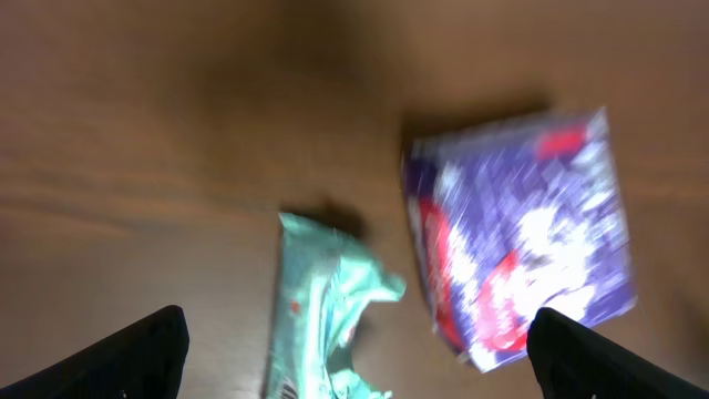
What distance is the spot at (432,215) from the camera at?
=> 20cm
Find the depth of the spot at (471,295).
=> 19cm
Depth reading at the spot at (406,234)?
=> 24cm
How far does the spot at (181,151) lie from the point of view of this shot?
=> 21cm
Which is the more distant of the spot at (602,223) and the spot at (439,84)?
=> The spot at (439,84)
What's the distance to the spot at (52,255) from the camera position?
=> 19cm
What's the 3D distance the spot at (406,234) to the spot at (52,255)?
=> 21cm
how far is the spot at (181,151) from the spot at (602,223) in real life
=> 25cm
